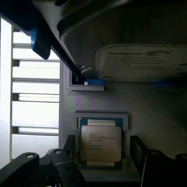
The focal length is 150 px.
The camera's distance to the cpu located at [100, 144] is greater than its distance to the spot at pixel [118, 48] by 10.2 centimeters.
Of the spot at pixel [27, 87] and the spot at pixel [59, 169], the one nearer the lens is the spot at pixel [59, 169].
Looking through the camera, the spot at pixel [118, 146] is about 15.4 centimeters away.
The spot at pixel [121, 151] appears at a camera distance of 15.8 centimeters.
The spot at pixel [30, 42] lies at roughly 17.4 centimeters from the camera.
